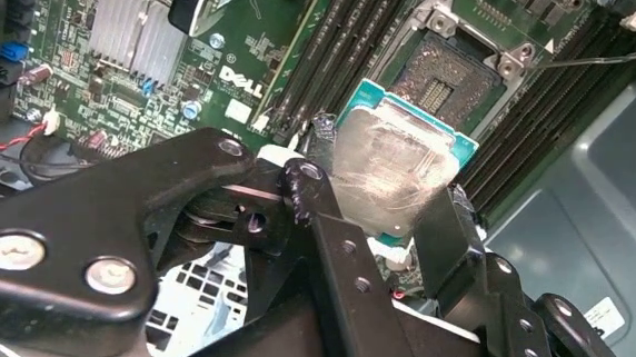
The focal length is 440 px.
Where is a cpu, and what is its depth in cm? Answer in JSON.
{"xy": [391, 167], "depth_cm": 14.4}
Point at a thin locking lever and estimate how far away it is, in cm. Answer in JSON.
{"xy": [603, 60], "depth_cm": 23.9}
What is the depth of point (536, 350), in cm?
8.7
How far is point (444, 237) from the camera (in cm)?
13.7
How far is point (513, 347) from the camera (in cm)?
8.4
